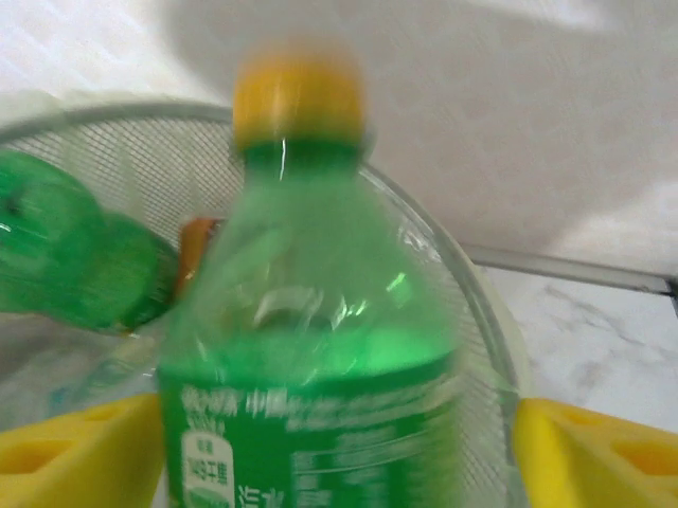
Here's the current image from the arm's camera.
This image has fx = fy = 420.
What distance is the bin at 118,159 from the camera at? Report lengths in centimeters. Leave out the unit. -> 20.3
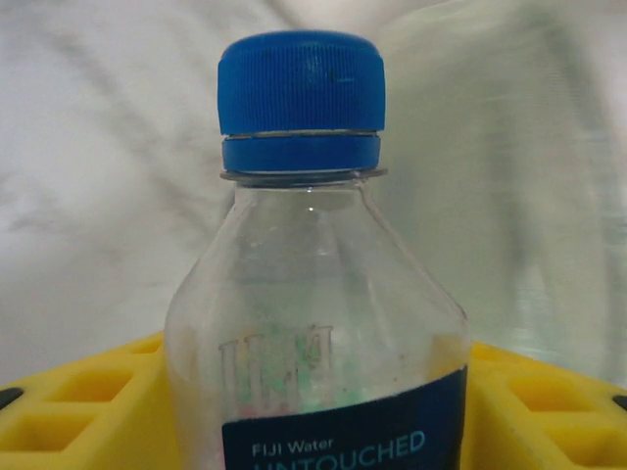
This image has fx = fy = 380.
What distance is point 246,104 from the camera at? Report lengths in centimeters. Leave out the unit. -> 6.9
